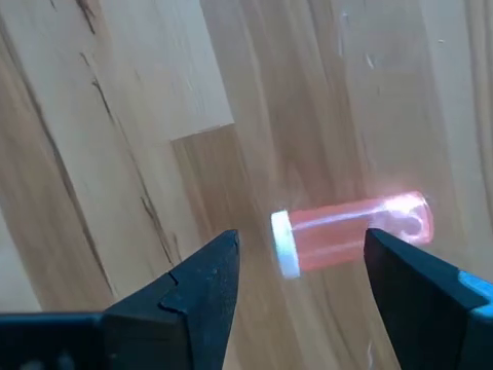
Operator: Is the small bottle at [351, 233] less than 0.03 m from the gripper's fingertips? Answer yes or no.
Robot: No
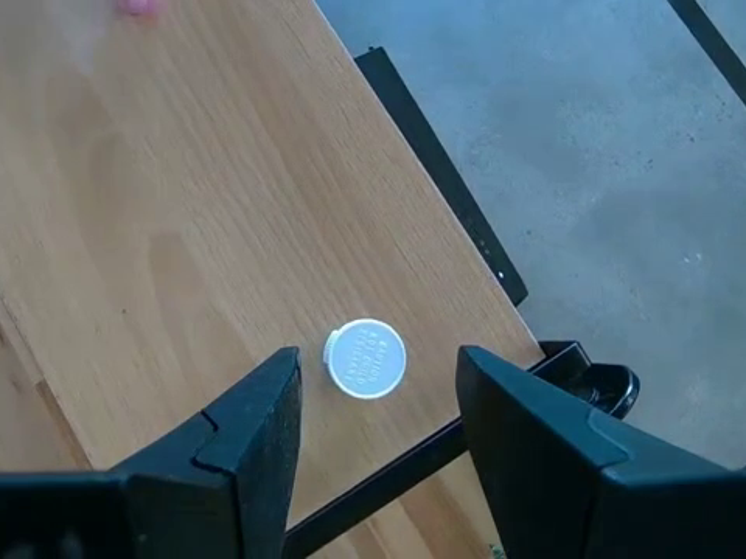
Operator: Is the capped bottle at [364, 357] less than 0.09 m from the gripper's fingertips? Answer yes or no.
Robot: Yes
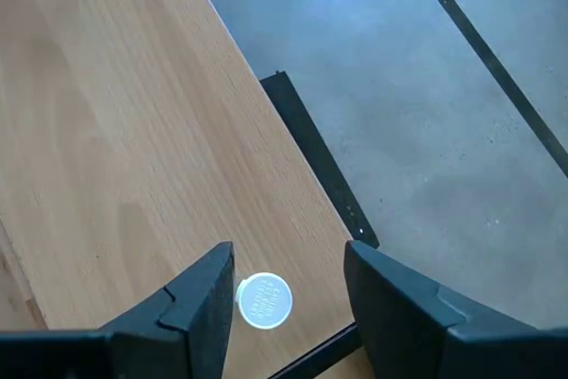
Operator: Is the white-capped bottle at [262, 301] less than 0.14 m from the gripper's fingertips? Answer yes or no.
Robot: Yes
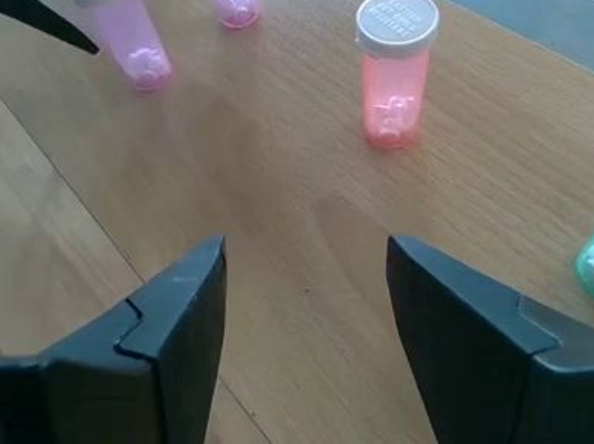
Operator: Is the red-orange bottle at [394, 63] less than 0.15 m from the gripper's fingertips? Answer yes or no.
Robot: Yes
